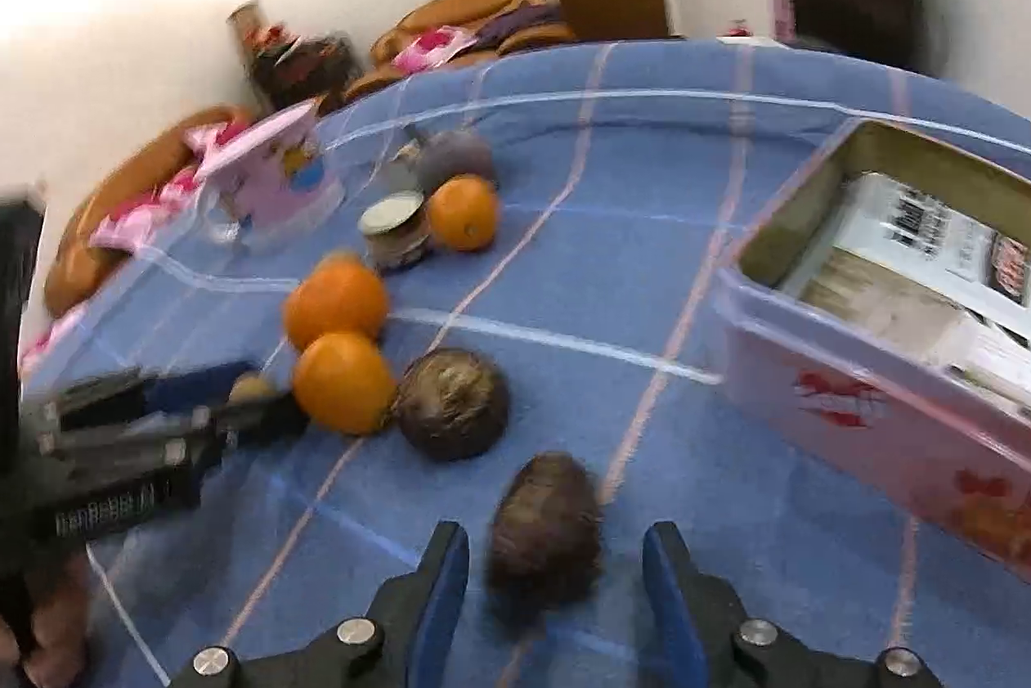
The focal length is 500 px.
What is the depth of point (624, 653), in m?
0.109
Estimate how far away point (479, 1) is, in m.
2.737
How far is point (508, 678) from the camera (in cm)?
11.0
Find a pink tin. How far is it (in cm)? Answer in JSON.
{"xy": [970, 468], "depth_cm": 8.8}
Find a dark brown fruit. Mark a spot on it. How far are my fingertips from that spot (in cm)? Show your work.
Where the fingertips would meet: pixel (555, 544), depth ≈ 12.9 cm
Dark brown fruit: pixel (453, 397), depth ≈ 14.8 cm
Forward = object depth − fingertip depth = 14.8 − 12.9 = 1.9 cm
Right of the fingertips ≈ -3.0 cm
Down from the fingertips ≈ -3.9 cm
Distance = √(forward² + right² + down²) = √(1.9² + (-3.0)² + (-3.9)²) = 5.3 cm
